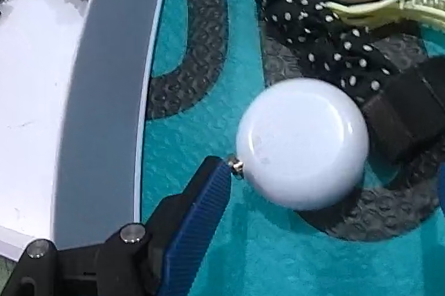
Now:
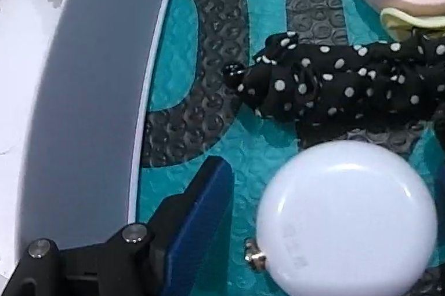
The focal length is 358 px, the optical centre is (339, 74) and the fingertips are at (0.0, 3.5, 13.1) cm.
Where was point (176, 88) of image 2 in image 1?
[171, 59]
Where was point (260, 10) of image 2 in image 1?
out of view
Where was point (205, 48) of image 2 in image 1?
[194, 27]
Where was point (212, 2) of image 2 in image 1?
out of view
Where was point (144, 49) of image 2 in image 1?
[146, 38]
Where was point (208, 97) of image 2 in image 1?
[197, 63]
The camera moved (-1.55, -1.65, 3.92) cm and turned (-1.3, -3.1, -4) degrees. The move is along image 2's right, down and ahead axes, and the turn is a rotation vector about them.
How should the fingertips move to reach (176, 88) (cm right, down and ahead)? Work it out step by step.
Same point in image 1: (171, 59)
Lens distortion: too large to triangulate
Estimated depth ≈ 14.0 cm
Right of the camera ≈ -6.9 cm
Down from the camera ≈ 0.6 cm
From the fingertips = (right, down, depth) − fingertips = (-6.9, 0.6, 14.0) − (0.0, 3.5, 13.1) = (-6.9, -2.9, 0.9) cm
Is that point where the fingertips would close? no
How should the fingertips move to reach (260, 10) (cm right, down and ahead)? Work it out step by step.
Same point in image 1: out of view, so can't triangulate
Estimated depth ≈ 15.3 cm
Right of the camera = (x − centre x) × depth ÷ focal length = (260 − 339) × 15.3 ÷ 358 = -3.4 cm
Down from the camera = (y − centre y) × depth ÷ focal length = (10 − 74) × 15.3 ÷ 358 = -2.7 cm
From the fingertips = (right, down, depth) − fingertips = (-3.4, -2.7, 15.3) − (0.0, 3.5, 13.1) = (-3.4, -6.2, 2.2) cm
Is that point where the fingertips would close? no
